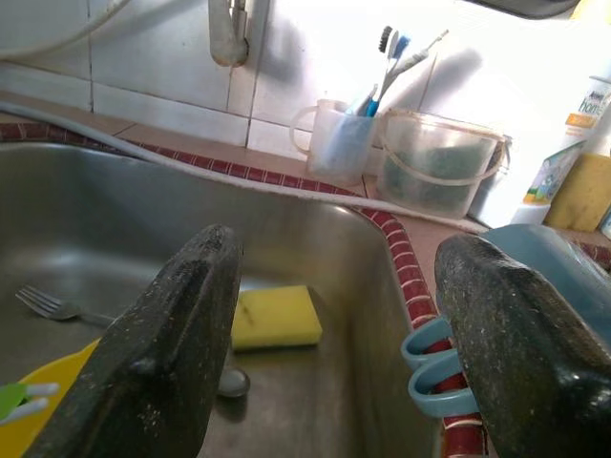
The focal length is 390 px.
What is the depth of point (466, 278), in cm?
8.7
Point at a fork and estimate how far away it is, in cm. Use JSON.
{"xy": [48, 305], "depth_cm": 39.0}
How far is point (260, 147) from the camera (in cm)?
47.5
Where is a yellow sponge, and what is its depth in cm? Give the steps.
Location: (277, 317)
Edge pixels: (272, 289), (277, 346)
Span in pixels = √((277 − 272)² + (346 − 289)²) = 57 px
Actual span ≈ 6.5 cm
Depth = focal length × actual span ÷ span in pixels = 390 × 6.5 ÷ 57 = 44.5 cm
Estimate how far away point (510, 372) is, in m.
0.07
